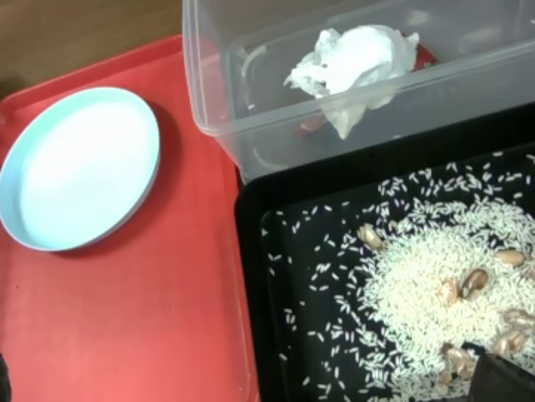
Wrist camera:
Would a move to the left bring the gripper in line with the plate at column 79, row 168? Yes.
I need the approach-axis distance from the fingertips to the plate. It's 39.2 cm.
